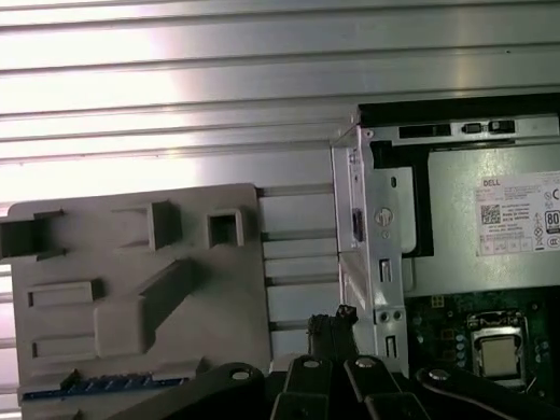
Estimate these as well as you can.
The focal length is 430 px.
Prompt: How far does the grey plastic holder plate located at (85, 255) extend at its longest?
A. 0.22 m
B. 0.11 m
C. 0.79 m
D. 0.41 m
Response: A

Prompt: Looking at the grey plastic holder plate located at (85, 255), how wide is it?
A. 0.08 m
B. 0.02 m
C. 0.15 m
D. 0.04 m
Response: C

